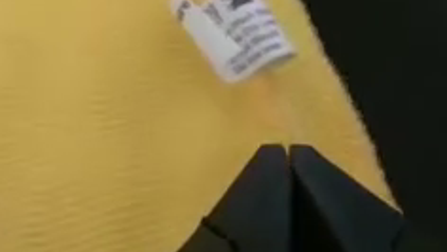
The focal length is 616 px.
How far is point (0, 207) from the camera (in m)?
0.130
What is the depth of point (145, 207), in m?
0.133
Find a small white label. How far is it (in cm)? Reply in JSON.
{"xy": [231, 31], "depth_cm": 13.4}
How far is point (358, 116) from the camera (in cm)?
14.5
